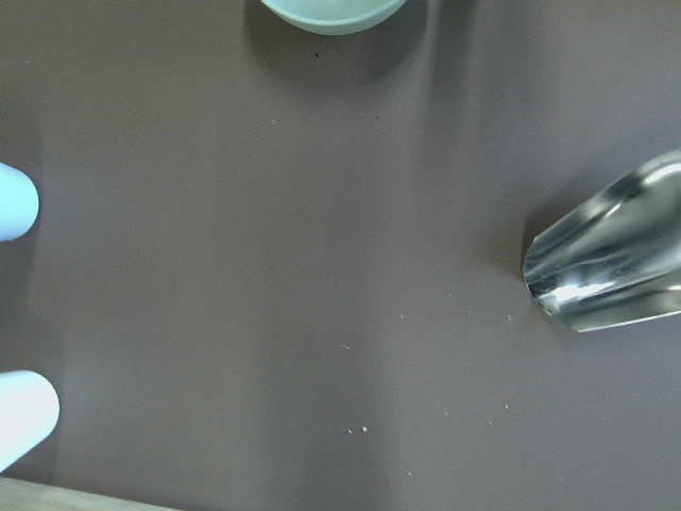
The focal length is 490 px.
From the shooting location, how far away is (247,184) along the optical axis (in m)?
0.370

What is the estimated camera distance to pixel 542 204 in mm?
347

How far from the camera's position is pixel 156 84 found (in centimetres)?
37.9

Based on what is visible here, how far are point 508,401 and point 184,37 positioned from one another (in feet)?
1.187

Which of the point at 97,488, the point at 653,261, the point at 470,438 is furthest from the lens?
the point at 97,488

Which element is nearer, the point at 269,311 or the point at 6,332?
the point at 269,311

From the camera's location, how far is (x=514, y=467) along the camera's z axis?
348 mm

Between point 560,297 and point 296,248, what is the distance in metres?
0.188

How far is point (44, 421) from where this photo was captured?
14.54 inches

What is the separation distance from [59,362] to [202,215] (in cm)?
16.4

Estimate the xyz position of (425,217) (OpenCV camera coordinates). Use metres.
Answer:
(0.060, -0.026, 0.356)

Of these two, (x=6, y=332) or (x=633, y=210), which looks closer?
(x=633, y=210)

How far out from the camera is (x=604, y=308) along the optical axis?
0.326 m

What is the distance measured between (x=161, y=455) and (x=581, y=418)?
31.0cm

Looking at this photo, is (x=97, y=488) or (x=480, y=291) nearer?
(x=480, y=291)

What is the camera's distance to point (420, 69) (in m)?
0.357

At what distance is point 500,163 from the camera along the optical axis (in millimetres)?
350

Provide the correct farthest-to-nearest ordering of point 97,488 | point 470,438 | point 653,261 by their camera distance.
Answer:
1. point 97,488
2. point 470,438
3. point 653,261

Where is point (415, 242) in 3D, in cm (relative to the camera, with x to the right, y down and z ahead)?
(5.3, -0.9, 35.6)

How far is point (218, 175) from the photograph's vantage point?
0.373 metres

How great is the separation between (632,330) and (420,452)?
0.171 m

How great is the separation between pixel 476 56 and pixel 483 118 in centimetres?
4.5

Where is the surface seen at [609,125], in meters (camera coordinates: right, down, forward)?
(0.186, -0.090, 0.342)
